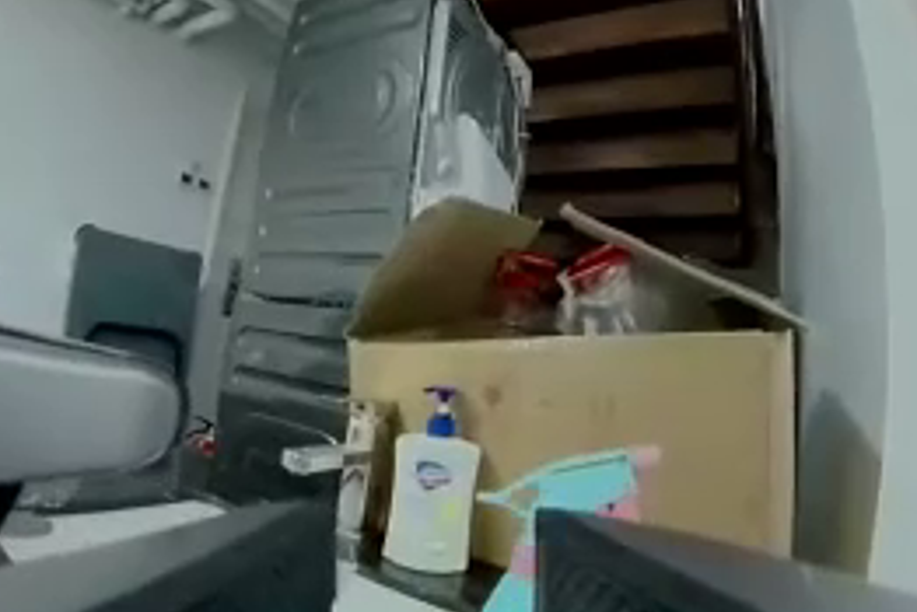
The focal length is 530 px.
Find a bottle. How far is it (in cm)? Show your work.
Location: (432, 505)
Opposite edges: (392, 475), (475, 485)
Span in the image = √((475 − 392)² + (485 − 475)²) = 84 px
Actual span ≈ 9.0 cm
Depth = focal length × actual span / span in the image = 530 × 9.0 / 84 = 56.8 cm
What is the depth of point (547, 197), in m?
2.50
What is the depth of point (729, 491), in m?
0.43
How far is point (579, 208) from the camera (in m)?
2.44
